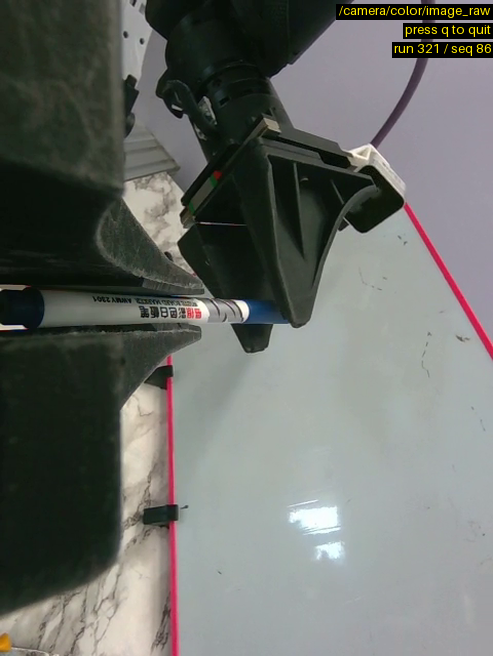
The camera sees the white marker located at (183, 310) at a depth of 13.4 centimetres.
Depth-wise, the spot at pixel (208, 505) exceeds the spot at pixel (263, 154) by 16.5 centimetres.
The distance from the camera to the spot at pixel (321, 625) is 26.8 centimetres.
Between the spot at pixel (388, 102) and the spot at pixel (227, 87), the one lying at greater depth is the spot at pixel (388, 102).
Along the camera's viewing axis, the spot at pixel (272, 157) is 18.4 centimetres out.
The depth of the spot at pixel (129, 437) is 38.8 centimetres.
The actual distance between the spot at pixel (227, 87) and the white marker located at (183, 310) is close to 16.1 centimetres.
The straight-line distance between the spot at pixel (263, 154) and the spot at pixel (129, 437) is 30.1 centimetres.
